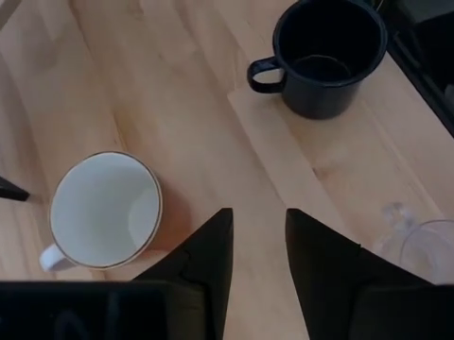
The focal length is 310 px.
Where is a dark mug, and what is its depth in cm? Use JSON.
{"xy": [330, 37], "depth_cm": 33.8}
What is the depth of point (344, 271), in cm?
6.3
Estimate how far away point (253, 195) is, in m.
0.342
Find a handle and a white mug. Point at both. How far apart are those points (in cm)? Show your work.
Handle: at (55, 263), depth ≈ 24.9 cm
White mug: at (107, 201), depth ≈ 24.5 cm
Gap in the image plane ≈ 6.8 cm
Depth gap = 24.9 - 24.5 = 0.4 cm
Total distance = sqrt(gap in the image plane^2 + depth gap^2) = sqrt(6.8^2 + 0.4^2) = 6.8 cm
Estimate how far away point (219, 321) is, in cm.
7.6
